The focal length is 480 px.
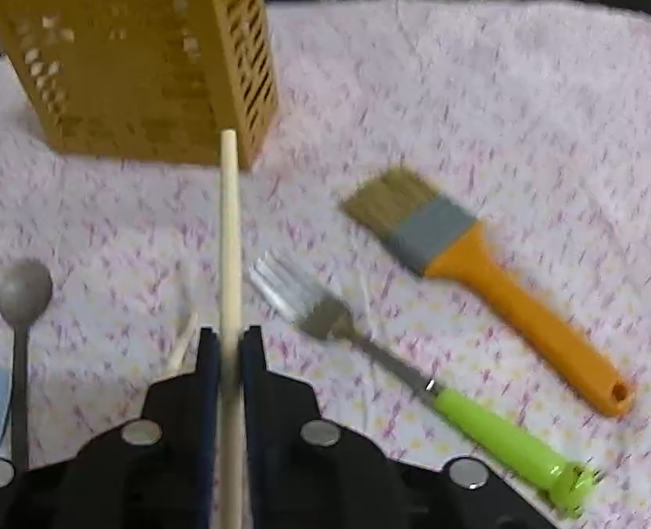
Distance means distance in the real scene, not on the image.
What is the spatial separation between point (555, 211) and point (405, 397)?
0.13 m

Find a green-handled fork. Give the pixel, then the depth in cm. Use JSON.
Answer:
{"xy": [412, 381], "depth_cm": 19.5}

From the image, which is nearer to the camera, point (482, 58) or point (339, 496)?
point (339, 496)

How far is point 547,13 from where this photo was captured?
380 millimetres

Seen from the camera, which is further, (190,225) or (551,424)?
(190,225)

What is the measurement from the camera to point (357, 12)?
38.4 cm

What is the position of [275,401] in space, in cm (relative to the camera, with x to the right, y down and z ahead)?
(-0.9, 2.7, 9.1)

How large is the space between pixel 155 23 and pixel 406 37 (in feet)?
0.73

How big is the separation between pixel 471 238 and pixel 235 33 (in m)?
0.16

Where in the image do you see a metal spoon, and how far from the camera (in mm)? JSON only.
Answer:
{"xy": [22, 319], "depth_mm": 212}

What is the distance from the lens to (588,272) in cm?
21.9

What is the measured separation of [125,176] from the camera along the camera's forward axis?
27.8 cm

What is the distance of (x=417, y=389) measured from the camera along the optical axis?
19.2 centimetres

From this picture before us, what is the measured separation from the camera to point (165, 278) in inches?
9.11

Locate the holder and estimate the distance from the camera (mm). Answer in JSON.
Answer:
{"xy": [140, 53], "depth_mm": 220}

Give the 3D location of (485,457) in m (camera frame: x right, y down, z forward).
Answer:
(0.067, 0.077, 0.175)

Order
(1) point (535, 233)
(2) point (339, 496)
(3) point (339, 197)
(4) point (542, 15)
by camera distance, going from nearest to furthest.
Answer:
(2) point (339, 496) < (1) point (535, 233) < (3) point (339, 197) < (4) point (542, 15)

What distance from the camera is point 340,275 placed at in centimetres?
23.0

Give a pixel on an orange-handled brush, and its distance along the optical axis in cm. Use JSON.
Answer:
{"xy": [482, 271], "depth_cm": 21.7}

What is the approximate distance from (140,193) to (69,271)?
0.215ft

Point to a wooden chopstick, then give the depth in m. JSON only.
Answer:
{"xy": [228, 232], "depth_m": 0.136}

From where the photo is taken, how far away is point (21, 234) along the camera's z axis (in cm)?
25.2
